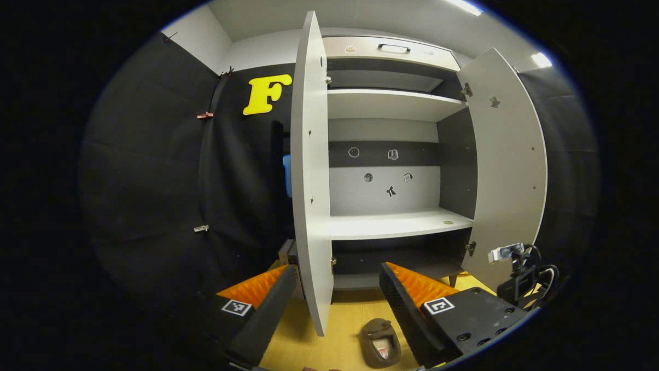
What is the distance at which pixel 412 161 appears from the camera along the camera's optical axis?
0.69 meters

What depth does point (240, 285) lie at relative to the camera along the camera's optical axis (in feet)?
0.32

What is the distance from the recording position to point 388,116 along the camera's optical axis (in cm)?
65.2

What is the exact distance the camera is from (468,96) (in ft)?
1.23

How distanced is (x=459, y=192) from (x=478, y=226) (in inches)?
7.57

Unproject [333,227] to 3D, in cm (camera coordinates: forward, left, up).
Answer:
(51.2, -1.1, -14.3)

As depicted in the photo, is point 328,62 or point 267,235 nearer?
point 328,62

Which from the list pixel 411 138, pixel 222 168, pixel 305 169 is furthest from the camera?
pixel 222 168

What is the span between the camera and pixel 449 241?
535 millimetres

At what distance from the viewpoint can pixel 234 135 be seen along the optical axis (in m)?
0.88

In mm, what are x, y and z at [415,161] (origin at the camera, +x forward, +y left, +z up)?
(688, -372, 117)

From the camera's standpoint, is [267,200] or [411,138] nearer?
[411,138]

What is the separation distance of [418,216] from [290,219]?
0.67 meters

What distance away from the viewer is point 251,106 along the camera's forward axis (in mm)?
886

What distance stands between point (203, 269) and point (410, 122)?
1.39 m

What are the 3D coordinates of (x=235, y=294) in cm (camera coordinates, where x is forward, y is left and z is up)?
(8.4, 6.5, -8.4)

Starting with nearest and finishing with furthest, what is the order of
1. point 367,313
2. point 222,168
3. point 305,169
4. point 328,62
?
point 305,169 → point 367,313 → point 328,62 → point 222,168

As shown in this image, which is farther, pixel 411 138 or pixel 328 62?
pixel 411 138

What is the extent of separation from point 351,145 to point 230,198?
0.74 m

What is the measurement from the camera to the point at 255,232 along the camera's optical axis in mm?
931

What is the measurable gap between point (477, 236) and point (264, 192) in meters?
1.00

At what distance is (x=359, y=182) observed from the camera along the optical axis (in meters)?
0.71

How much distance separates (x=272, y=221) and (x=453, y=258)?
3.002 feet
